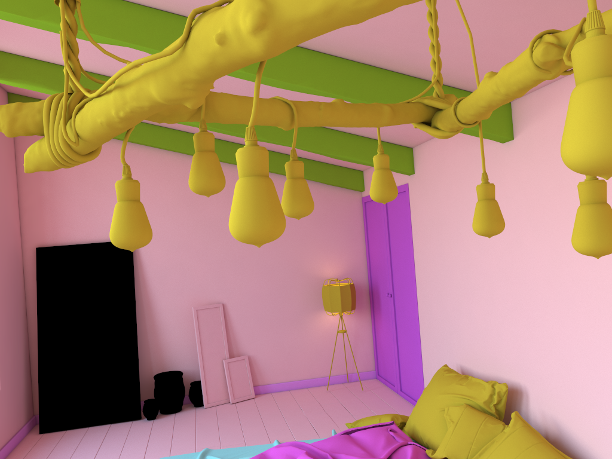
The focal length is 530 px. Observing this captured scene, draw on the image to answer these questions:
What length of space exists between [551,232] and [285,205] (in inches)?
104

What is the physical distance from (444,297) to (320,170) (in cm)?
281

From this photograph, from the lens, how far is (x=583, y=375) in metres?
3.39

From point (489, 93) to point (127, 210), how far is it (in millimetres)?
998

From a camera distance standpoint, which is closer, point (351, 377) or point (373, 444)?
point (373, 444)

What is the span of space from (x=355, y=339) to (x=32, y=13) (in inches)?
220

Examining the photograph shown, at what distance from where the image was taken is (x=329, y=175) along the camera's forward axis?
7.31m

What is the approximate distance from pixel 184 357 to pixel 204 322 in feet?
1.81

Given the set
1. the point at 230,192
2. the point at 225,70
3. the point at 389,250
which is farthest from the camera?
the point at 230,192

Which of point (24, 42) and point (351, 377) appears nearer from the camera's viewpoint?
point (24, 42)

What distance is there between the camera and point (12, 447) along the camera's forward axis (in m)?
5.75

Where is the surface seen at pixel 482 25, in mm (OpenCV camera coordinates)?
(965, -1152, 2905)

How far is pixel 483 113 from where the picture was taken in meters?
1.56

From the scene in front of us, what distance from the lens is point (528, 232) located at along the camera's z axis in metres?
3.84

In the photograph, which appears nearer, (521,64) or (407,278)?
(521,64)

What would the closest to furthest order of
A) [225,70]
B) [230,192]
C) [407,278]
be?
[225,70]
[407,278]
[230,192]

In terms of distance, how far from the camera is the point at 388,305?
6872 mm

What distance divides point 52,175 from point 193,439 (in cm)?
372

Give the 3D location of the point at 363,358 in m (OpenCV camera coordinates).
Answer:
(0.81, 1.74, 7.49)

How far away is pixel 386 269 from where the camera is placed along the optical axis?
678cm

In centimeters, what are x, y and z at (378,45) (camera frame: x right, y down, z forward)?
(46, -121, 338)

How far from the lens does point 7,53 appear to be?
4.92 meters

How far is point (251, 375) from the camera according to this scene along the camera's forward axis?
7.16 metres
